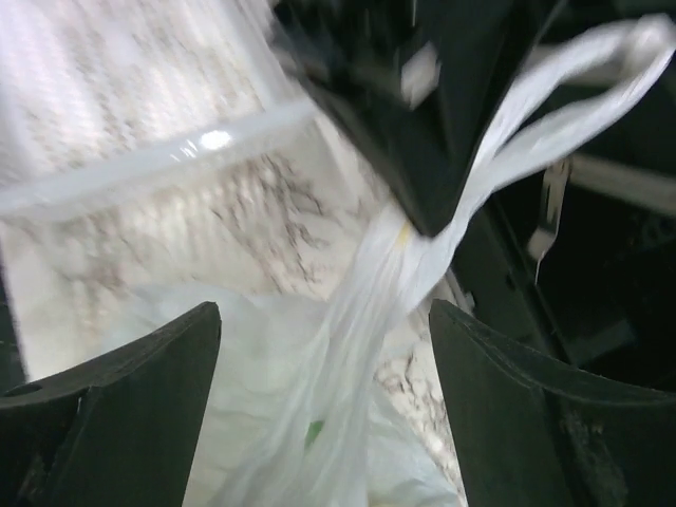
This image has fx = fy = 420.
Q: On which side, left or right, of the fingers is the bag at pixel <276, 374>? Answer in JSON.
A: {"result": "left"}
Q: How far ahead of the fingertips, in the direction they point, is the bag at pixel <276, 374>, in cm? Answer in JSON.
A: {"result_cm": 4.2}
